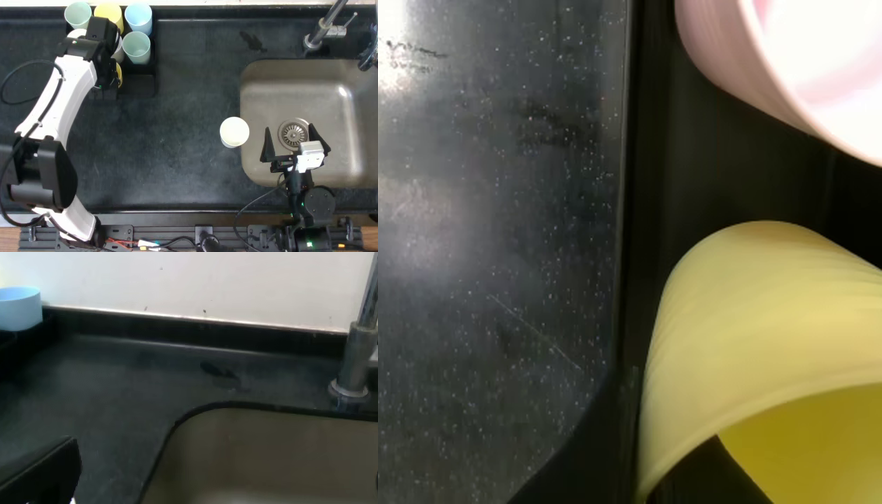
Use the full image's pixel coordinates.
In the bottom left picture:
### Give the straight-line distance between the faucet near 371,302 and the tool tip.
about 33.1 cm

